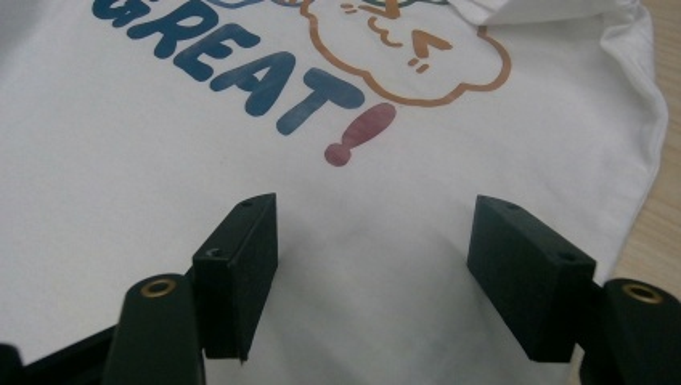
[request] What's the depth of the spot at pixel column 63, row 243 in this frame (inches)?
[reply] About 4.0 inches
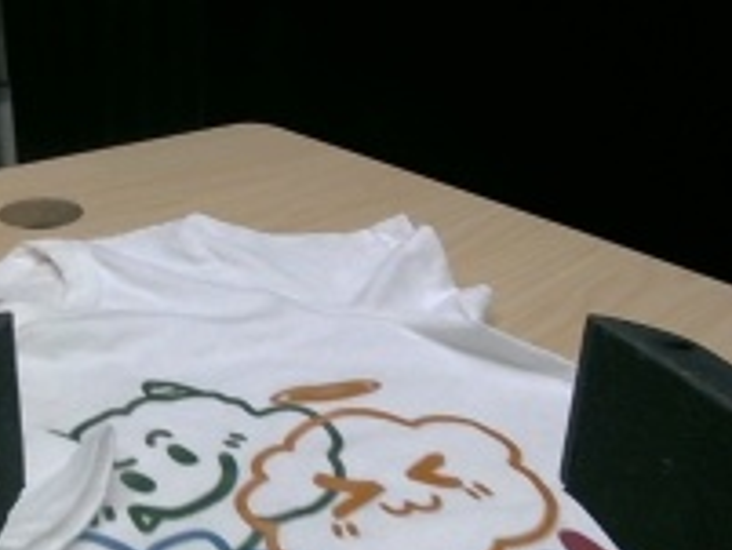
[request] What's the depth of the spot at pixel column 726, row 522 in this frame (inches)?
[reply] About 3.2 inches
